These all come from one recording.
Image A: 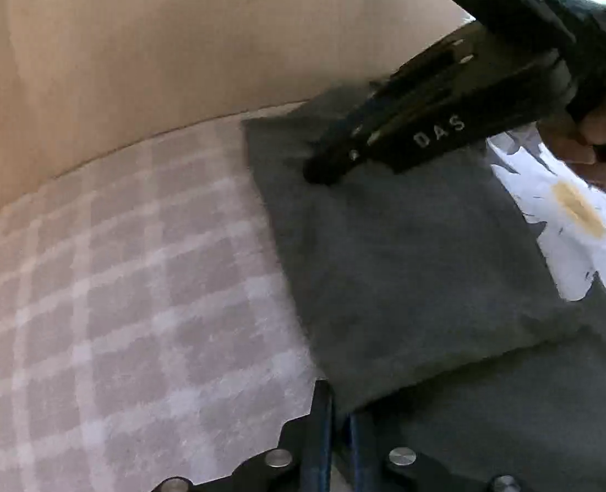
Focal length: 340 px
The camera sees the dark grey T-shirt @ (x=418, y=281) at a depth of 6.1 in.
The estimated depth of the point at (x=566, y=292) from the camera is 5.9 in.
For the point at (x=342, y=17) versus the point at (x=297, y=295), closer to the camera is the point at (x=297, y=295).
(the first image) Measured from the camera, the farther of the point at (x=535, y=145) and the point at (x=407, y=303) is the point at (x=535, y=145).
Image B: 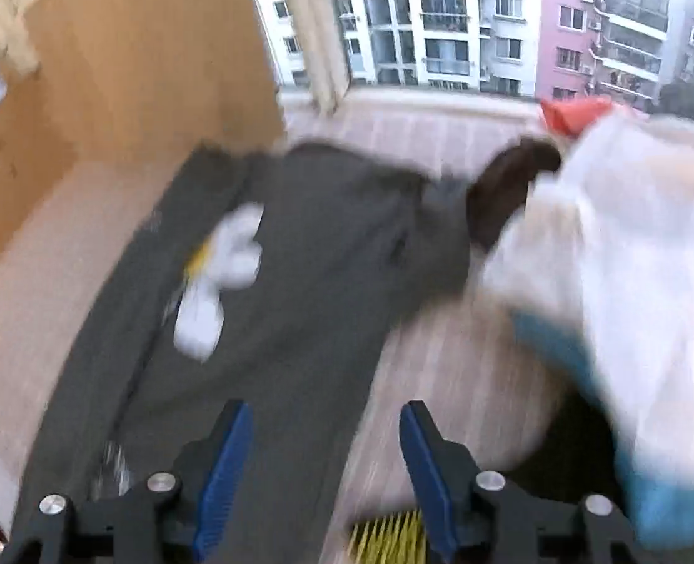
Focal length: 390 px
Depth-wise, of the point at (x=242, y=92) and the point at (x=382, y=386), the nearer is the point at (x=382, y=386).
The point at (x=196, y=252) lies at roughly 16.7 in from the camera.
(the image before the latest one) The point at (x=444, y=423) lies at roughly 4.5 in from the camera.
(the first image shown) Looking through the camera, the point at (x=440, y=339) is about 5.2 in away.
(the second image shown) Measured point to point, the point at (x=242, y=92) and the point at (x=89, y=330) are 15.3 in apart.
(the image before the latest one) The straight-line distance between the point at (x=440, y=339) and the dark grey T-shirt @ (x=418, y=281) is 1.3 in.
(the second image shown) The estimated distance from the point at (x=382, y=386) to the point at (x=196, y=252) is 10.4 in.
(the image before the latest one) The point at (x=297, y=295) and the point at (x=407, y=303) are 2.0 in apart.
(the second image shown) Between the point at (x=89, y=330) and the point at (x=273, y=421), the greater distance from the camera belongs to the point at (x=89, y=330).
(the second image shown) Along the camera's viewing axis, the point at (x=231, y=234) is 17.0 in out.
